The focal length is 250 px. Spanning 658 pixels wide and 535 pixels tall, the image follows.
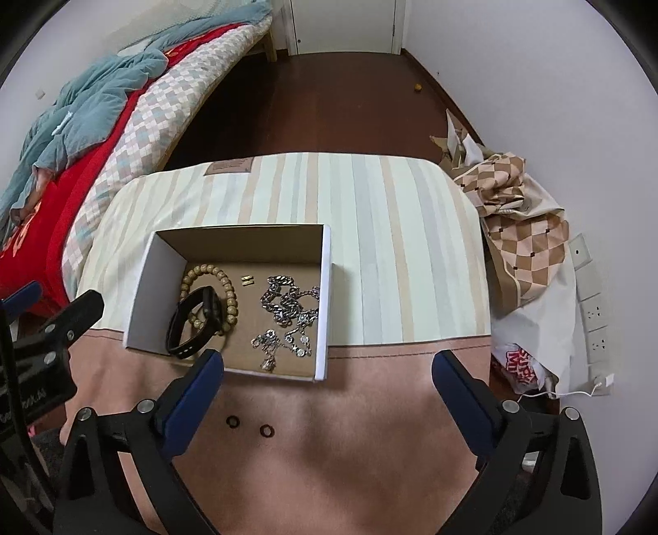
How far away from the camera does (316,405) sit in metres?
0.215

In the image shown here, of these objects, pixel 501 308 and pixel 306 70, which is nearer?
pixel 501 308

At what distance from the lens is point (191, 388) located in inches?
2.93

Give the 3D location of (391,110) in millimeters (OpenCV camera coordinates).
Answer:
(333, -884, 1080)

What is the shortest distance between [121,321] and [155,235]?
0.144 meters

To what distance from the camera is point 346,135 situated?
3.274ft

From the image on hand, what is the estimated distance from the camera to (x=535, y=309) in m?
0.494

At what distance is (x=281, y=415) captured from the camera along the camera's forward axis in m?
0.212

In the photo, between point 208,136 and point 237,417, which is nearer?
point 237,417

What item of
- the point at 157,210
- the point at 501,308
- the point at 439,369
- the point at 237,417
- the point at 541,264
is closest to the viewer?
the point at 439,369

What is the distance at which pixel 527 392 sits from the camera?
480 mm

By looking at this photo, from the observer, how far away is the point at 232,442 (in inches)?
7.93

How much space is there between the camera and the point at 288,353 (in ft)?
0.768

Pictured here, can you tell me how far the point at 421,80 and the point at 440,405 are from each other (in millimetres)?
1883

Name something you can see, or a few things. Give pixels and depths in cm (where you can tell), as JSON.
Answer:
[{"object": "wooden bead bracelet", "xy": [228, 288]}, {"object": "small gold clasp", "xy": [247, 281], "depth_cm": 26.2}, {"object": "open cardboard box", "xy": [152, 280], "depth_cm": 21.1}, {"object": "black watch band", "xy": [193, 325]}]

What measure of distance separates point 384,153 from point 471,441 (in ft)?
3.509

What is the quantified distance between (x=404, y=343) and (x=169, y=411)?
21.4cm

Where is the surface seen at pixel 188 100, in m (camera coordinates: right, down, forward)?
(-0.384, -0.493, 0.490)
